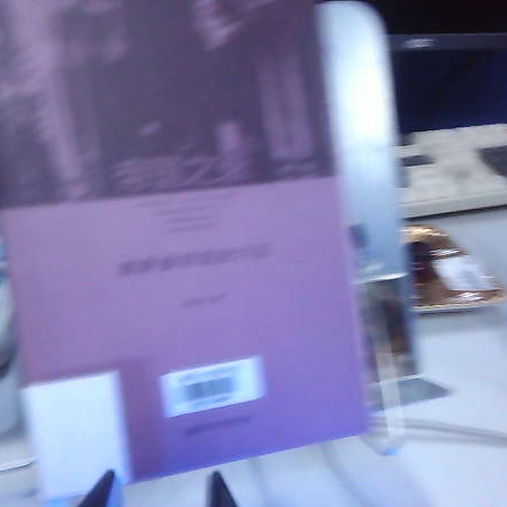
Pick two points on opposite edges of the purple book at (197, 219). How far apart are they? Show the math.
Real size ≈ 13.5 cm
Opposite edges: (7, 245), (337, 200)
Apparent size = sqrt((337 - 7)^2 + (245 - 200)^2) = 333 px
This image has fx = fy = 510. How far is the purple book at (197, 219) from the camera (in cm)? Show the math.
Depth = focal length * real size / apparent size = 510 * 13.5 / 333 = 20.7 cm
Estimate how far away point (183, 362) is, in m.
0.209
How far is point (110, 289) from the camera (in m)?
0.201
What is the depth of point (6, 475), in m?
0.232
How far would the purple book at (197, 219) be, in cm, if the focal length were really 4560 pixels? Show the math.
Depth = focal length * real size / apparent size = 4560 * 13.5 / 333 = 184.9 cm
